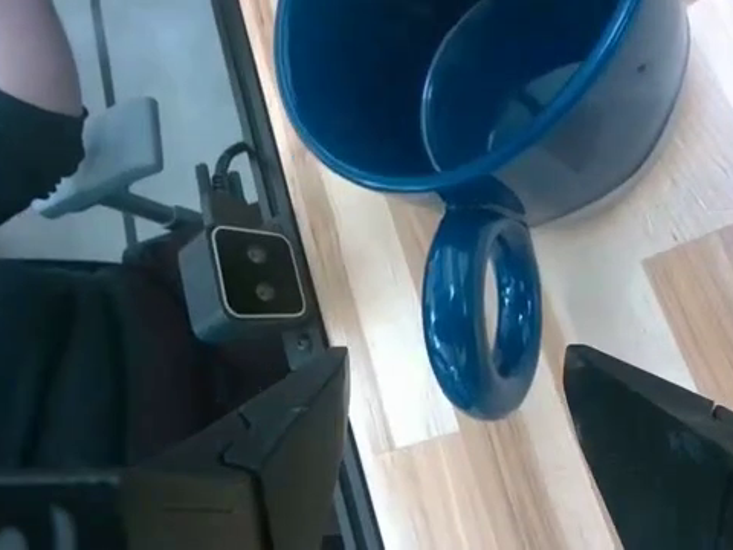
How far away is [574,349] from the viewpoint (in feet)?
0.325

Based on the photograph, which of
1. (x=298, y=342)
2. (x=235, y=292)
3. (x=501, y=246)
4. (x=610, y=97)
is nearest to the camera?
(x=610, y=97)

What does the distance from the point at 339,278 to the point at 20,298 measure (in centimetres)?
35.7

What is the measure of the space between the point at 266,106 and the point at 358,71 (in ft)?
0.403

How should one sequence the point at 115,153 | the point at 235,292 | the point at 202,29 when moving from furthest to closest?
1. the point at 115,153
2. the point at 202,29
3. the point at 235,292

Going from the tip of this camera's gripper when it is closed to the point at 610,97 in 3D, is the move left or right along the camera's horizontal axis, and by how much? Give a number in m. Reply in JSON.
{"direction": "right", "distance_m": 0.033}

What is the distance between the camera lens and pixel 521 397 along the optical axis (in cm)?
13.8

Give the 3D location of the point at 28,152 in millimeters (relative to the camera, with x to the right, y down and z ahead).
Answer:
(-324, -118, 503)

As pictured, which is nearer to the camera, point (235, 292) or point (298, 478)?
point (298, 478)

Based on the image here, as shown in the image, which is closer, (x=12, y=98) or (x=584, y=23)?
(x=584, y=23)

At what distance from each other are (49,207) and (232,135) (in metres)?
0.450

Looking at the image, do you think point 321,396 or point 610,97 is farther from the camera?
point 610,97

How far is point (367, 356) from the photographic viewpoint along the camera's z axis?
0.226m

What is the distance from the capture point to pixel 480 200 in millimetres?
123

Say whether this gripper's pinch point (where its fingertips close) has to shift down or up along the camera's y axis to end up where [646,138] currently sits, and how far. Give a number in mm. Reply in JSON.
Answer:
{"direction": "up", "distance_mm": 58}

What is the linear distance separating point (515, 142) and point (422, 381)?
128mm

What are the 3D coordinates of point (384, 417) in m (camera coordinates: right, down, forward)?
(0.008, 0.063, 0.218)

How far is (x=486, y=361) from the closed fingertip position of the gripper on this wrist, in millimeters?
19

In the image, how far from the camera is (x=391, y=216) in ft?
0.736

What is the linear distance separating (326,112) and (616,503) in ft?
0.421

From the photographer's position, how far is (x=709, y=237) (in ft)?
0.488

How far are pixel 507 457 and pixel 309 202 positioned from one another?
153 mm

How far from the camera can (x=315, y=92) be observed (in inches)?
6.12

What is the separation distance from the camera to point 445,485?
7.76 inches

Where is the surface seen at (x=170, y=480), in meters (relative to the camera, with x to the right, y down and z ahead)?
(-0.016, 0.017, 0.042)

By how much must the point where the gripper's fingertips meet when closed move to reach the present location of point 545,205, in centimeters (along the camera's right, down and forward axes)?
(3.2, -3.9, 3.2)

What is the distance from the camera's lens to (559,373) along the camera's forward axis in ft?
0.570
